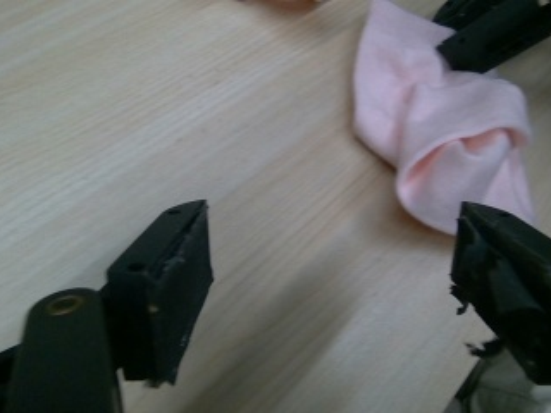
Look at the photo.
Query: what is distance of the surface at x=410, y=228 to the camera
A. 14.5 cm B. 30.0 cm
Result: A. 14.5 cm
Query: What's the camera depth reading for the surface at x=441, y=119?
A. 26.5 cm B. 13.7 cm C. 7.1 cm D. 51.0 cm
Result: B. 13.7 cm
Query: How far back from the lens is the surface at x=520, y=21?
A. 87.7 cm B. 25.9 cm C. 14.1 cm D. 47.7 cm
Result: C. 14.1 cm
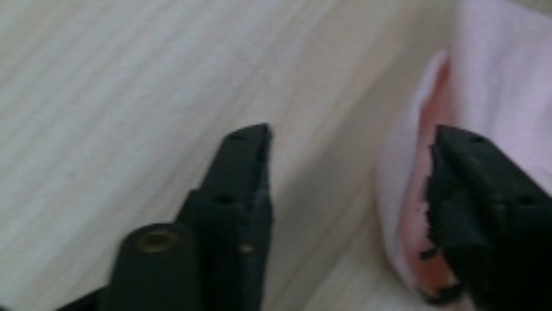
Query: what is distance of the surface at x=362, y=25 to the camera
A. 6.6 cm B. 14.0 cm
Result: B. 14.0 cm
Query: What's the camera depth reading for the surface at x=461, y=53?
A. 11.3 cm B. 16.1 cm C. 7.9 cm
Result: A. 11.3 cm
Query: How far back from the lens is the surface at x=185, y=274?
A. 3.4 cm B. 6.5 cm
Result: B. 6.5 cm
